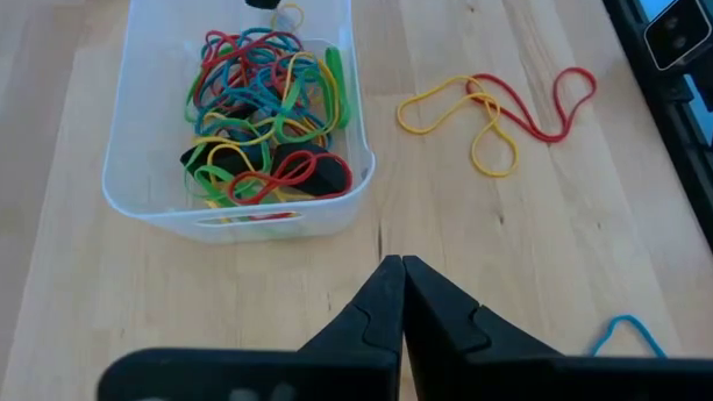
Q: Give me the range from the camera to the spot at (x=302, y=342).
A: Looks like 9.3 inches.
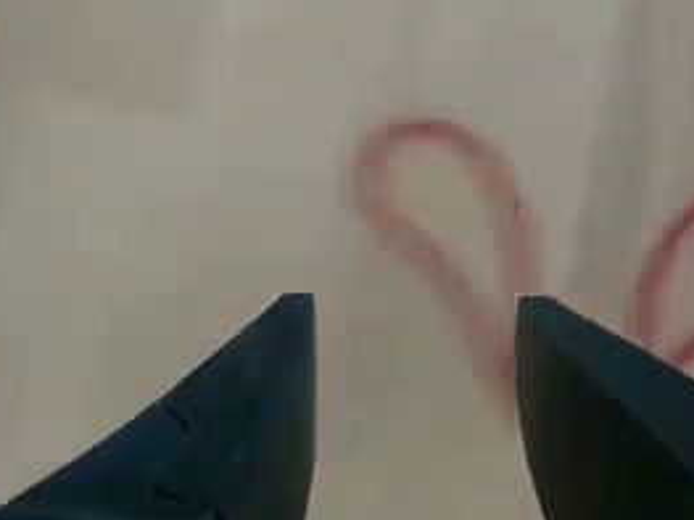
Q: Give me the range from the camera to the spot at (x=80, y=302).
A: Looks like 7.4 inches.
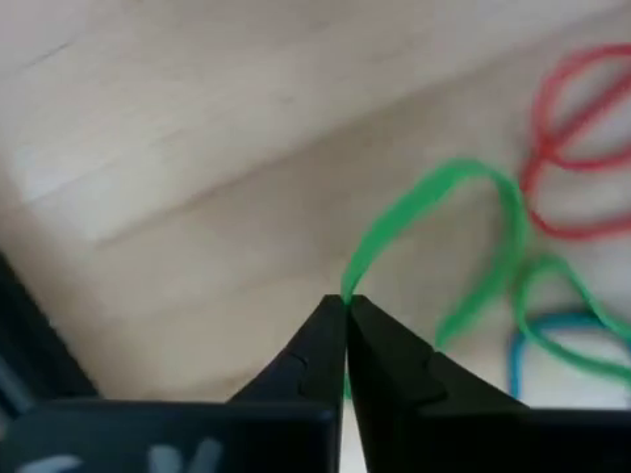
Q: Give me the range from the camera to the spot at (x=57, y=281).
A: Looks like 5.0 inches.
